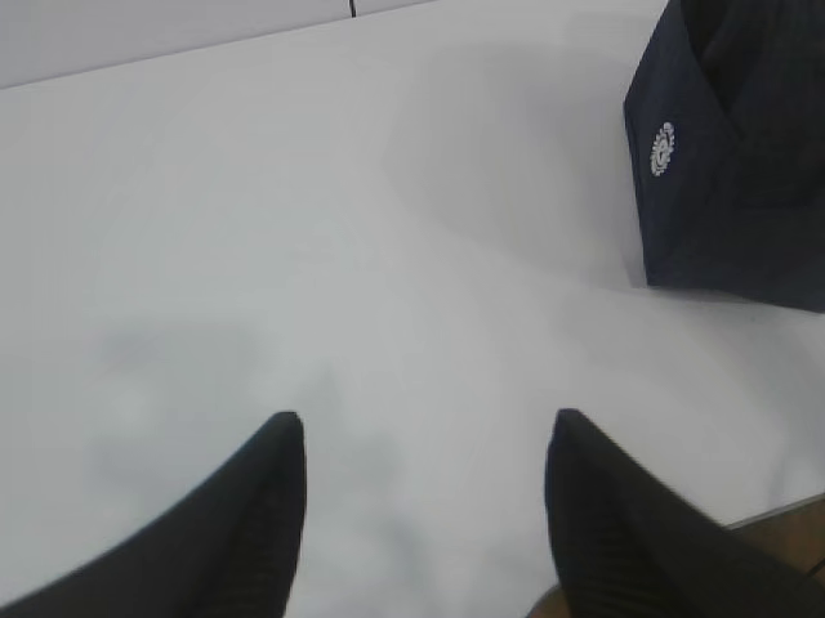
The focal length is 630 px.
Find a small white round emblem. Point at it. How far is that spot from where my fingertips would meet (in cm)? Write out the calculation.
Where the fingertips would meet: pixel (423, 454), depth: about 12.0 cm
Small white round emblem: pixel (663, 148), depth: about 43.2 cm
Ahead = object depth - fingertip depth = 43.2 - 12.0 = 31.2 cm
Right of the fingertips: about 16.8 cm
Down from the fingertips: about -12.6 cm
Straight-line distance = sqrt(ahead^2 + right^2 + down^2) = sqrt(31.2^2 + 16.8^2 + (-12.6)^2) = 37.6 cm
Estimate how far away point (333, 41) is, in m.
0.67
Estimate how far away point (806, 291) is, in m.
0.41
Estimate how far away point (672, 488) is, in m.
0.37
